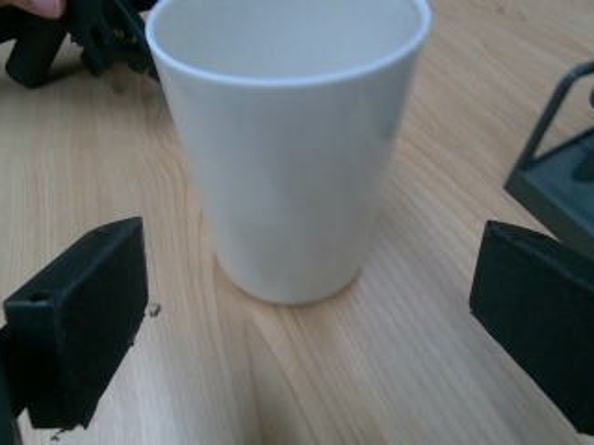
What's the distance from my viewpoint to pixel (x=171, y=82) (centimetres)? roughly 9 cm
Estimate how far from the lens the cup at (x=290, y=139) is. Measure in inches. roughly 4 in
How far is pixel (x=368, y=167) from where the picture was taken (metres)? roughly 0.12 m
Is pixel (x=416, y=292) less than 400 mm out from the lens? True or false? true
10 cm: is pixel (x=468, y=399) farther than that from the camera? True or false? true
